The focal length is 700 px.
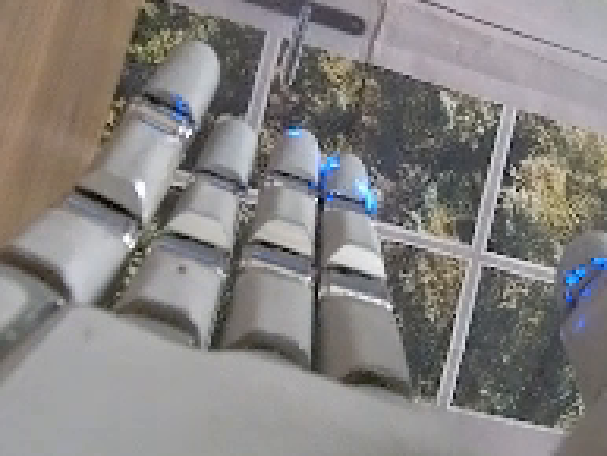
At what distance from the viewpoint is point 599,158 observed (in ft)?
1.865

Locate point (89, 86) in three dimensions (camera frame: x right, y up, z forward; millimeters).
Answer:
(-133, 84, 457)

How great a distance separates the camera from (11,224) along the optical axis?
1.279 ft

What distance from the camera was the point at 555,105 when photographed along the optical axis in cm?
56.3

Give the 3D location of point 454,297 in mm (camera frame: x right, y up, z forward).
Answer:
(126, -51, 568)

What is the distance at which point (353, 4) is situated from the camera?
1.785ft

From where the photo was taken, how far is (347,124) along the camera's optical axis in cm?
55.1

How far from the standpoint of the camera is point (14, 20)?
0.309 metres

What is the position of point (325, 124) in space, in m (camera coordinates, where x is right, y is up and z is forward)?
(0.020, 0.077, 0.550)

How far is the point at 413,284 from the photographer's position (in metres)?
0.565

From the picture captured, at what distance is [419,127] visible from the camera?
556 millimetres

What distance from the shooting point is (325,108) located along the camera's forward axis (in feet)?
1.801
